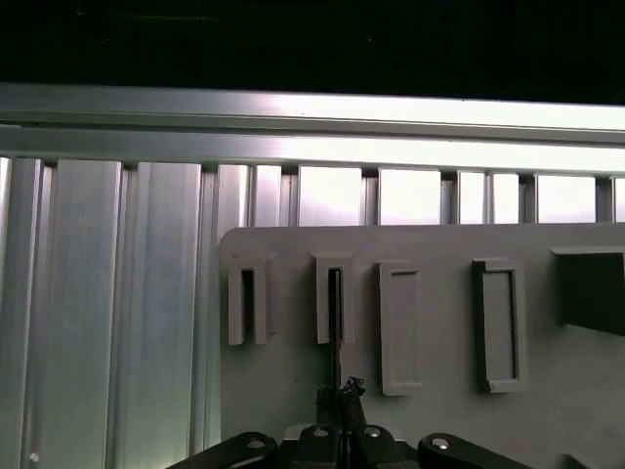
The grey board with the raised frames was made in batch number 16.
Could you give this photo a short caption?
Gripper over a grey slotted board
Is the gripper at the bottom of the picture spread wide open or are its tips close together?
Its tips are close together.
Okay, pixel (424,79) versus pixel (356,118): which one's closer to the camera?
Pixel (356,118).
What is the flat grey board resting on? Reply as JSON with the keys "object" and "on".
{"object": "flat grey board", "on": "ribbed metal surface"}
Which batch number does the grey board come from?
Batch 16
